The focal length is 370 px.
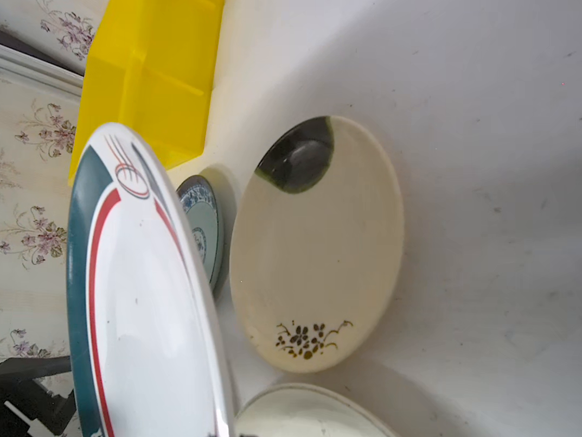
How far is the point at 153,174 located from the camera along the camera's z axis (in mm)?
107

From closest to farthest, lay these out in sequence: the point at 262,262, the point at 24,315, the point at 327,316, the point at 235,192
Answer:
the point at 327,316
the point at 262,262
the point at 235,192
the point at 24,315

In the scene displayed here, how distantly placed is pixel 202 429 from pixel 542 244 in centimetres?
14.2

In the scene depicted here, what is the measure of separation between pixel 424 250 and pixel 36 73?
2.762 feet

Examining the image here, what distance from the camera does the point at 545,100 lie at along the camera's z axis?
0.170 metres

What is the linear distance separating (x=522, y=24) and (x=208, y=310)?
0.595 ft

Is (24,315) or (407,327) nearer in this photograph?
(407,327)

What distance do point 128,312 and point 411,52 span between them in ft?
0.654

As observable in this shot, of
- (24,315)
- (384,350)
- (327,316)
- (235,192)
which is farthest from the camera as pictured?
(24,315)

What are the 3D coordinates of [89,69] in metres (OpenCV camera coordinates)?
(-0.371, -0.256, 0.634)

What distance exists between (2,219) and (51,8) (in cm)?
38.6

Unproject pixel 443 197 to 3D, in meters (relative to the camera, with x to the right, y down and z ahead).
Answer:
(0.070, -0.008, 0.191)

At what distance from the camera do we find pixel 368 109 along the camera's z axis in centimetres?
24.0

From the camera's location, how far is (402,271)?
199 millimetres

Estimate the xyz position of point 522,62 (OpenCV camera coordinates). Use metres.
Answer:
(0.095, -0.061, 0.179)

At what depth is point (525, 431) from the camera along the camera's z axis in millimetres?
148

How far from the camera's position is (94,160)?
6.00 inches

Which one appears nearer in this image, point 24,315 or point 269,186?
point 269,186

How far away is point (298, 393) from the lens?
20.1 centimetres

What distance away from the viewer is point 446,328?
0.178 metres

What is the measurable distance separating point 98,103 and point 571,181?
0.691m

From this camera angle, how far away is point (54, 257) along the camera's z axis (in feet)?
2.224
